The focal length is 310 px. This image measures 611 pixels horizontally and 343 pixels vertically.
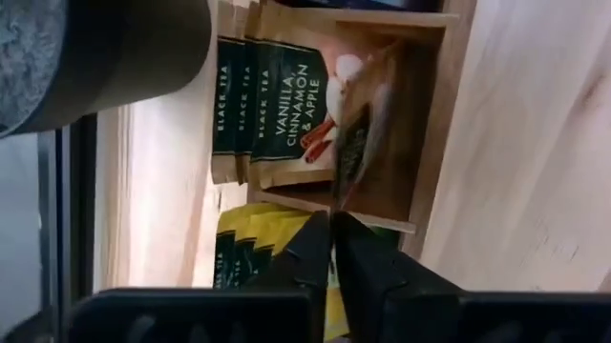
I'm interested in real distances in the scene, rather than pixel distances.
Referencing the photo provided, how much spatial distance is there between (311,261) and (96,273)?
0.891 ft

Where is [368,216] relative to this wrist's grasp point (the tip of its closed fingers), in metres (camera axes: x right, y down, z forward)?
(0.014, -0.002, 0.012)

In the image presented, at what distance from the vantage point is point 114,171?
230mm

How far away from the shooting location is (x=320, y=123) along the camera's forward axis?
0.418 ft

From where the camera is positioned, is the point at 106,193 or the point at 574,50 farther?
the point at 106,193

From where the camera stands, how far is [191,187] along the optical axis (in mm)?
211

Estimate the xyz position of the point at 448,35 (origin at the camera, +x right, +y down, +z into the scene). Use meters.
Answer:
(0.048, -0.048, 0.106)

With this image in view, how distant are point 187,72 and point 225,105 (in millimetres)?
82

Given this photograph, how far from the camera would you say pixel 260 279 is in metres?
0.061

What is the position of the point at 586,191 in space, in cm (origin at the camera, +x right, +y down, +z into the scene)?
(13.0, 0.8, 14.3)

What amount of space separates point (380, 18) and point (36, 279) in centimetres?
35.7

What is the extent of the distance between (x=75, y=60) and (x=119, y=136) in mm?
136

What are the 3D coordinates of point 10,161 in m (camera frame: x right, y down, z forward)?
(-0.247, -0.011, 0.254)

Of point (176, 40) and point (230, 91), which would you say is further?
point (176, 40)

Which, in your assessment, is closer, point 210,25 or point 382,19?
point 382,19

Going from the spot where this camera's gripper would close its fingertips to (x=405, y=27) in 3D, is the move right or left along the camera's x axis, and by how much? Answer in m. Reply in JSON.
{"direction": "right", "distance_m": 0.025}

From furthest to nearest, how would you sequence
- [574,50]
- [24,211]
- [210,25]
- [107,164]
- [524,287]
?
[24,211] > [107,164] > [210,25] > [524,287] > [574,50]

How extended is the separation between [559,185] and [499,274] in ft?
0.178

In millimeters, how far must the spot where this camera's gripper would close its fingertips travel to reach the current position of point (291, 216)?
24

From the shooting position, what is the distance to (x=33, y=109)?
0.102m

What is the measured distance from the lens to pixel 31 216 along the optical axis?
0.859 feet

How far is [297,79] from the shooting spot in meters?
0.120

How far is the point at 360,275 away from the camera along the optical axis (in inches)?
2.78

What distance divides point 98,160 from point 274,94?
0.185 metres

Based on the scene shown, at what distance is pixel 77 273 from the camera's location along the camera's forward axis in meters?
0.252

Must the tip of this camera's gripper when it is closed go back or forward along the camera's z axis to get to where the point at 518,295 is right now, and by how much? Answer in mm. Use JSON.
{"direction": "back", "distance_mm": 74}

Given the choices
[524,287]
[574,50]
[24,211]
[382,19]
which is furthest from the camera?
[24,211]
